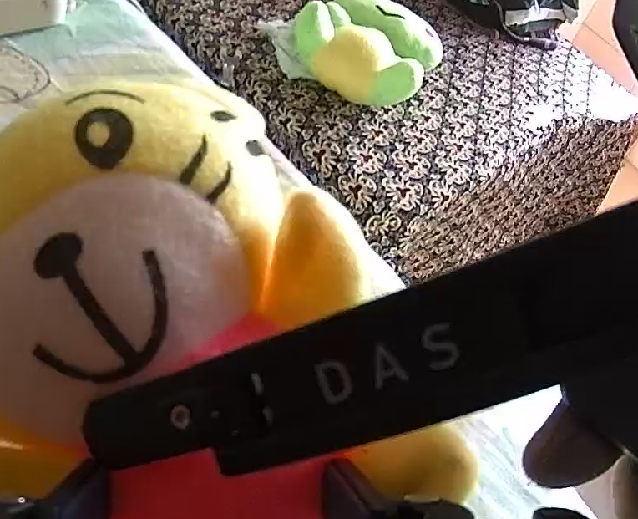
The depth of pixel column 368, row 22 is 68cm.
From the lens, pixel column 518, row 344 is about 8cm away.
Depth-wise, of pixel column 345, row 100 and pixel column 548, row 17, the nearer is pixel column 345, row 100.
